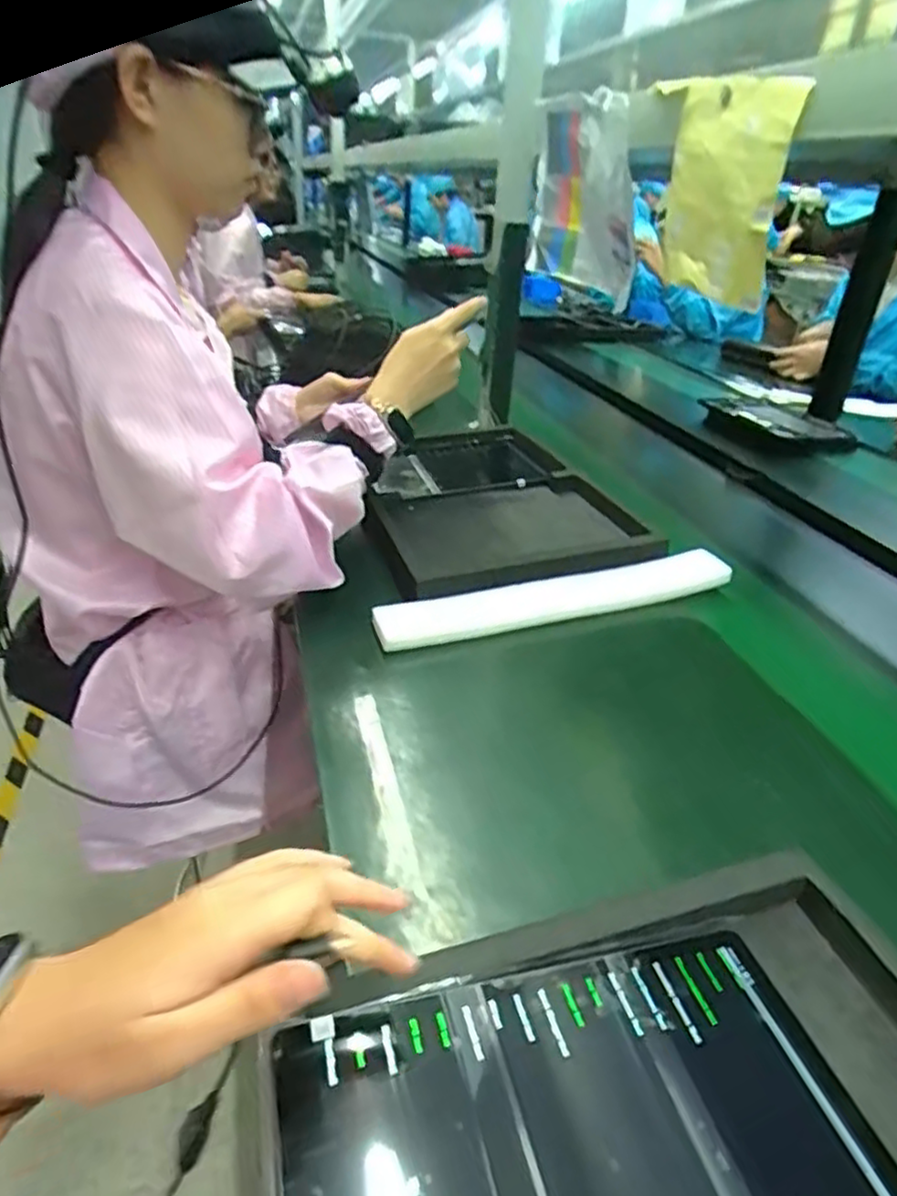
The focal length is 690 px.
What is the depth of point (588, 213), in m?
0.848
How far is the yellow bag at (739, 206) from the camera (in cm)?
62.3
